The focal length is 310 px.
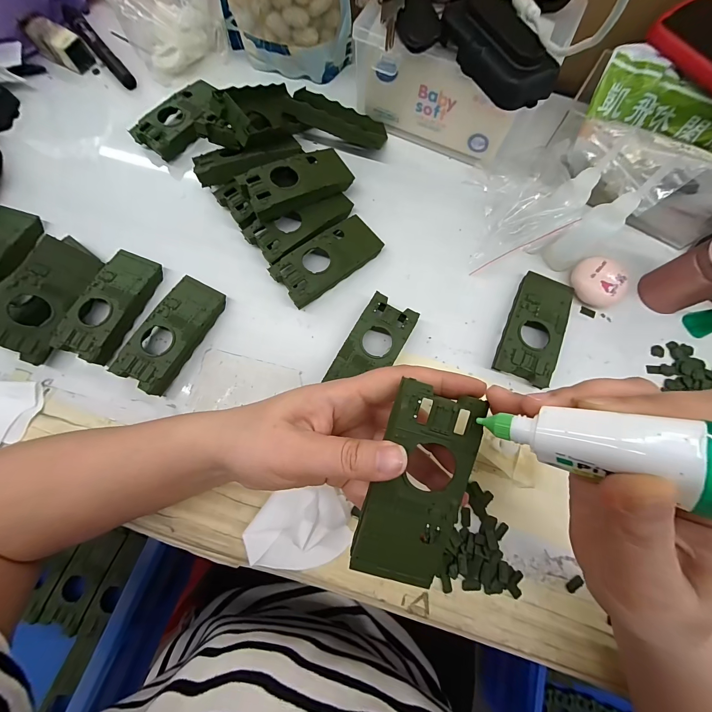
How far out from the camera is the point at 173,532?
0.248 m

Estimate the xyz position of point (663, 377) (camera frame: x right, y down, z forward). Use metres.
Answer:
(0.281, 0.020, 0.286)

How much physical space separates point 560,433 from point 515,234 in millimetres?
240

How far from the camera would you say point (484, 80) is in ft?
0.821

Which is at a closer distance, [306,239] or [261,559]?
[261,559]

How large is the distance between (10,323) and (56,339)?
3.3 cm

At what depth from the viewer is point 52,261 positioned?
0.272 metres

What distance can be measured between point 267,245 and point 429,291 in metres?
0.161

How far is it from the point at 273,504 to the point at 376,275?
0.722 feet

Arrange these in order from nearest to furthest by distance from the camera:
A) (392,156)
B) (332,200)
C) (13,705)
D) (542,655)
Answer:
1. (13,705)
2. (542,655)
3. (332,200)
4. (392,156)

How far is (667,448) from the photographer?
10.0 centimetres

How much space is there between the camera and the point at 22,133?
350 mm

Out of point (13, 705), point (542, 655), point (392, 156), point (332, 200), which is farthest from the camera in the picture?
point (392, 156)

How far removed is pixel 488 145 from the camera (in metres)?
0.319

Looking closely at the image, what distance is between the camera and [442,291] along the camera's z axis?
30.5 centimetres

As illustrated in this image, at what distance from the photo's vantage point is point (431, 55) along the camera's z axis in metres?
0.269

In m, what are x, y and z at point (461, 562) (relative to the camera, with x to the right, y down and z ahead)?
(0.081, 0.160, 0.243)

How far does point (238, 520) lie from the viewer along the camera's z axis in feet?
0.803

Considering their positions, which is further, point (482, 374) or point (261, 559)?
point (482, 374)

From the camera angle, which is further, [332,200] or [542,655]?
[332,200]

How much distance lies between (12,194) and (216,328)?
27.3cm

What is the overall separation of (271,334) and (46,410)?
203 millimetres

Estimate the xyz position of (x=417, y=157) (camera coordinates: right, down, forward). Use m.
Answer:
(0.068, -0.219, 0.346)
